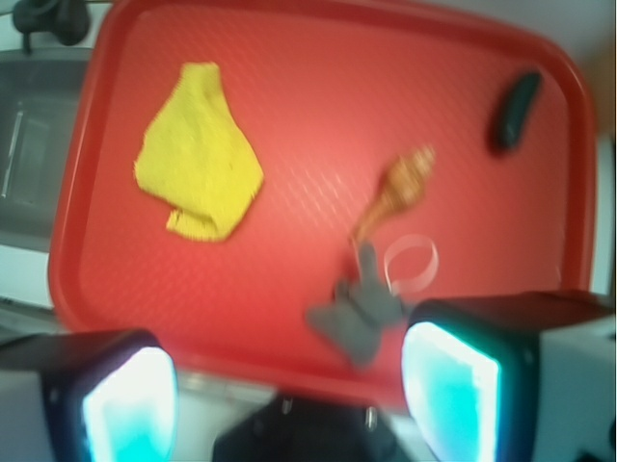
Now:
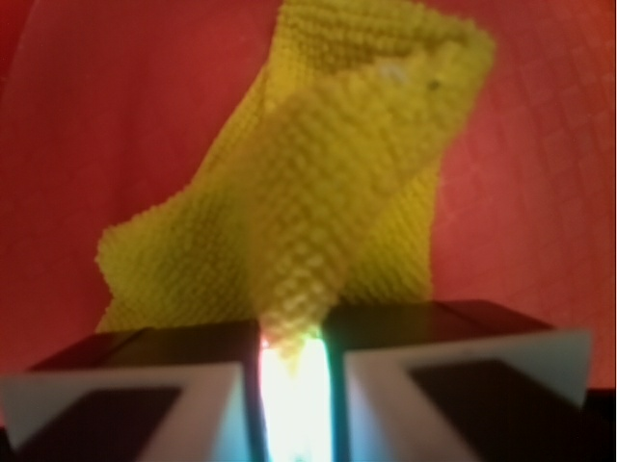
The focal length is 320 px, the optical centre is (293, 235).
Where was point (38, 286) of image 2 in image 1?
[124, 162]
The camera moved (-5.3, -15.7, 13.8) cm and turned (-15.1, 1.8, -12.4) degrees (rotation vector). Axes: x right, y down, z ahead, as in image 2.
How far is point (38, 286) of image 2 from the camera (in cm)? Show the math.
Match in image 1: (124, 162)
Lens distortion: too large to triangulate
Depth: about 7.5 cm
